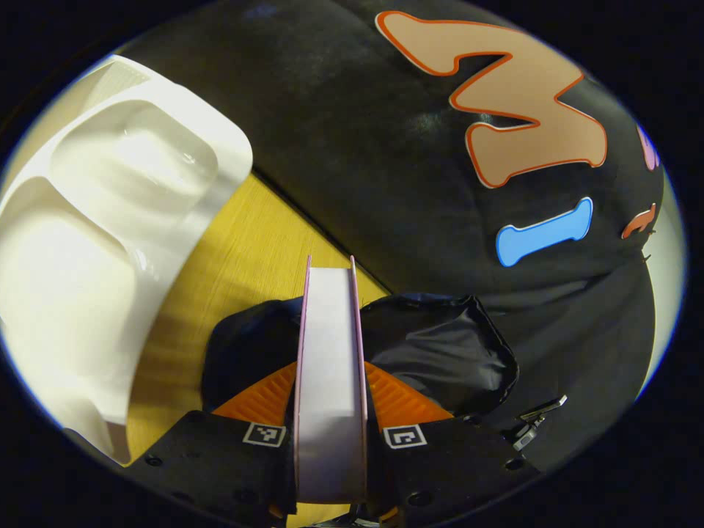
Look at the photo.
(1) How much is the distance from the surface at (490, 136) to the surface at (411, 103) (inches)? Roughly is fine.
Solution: ~4 inches
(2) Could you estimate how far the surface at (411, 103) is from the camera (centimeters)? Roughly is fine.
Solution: ~21 centimeters
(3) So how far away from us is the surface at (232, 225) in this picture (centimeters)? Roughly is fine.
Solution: ~29 centimeters
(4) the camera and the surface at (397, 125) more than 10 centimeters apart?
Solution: yep
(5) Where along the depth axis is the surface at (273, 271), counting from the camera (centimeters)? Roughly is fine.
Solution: ~34 centimeters
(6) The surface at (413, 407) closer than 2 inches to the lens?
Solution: nope
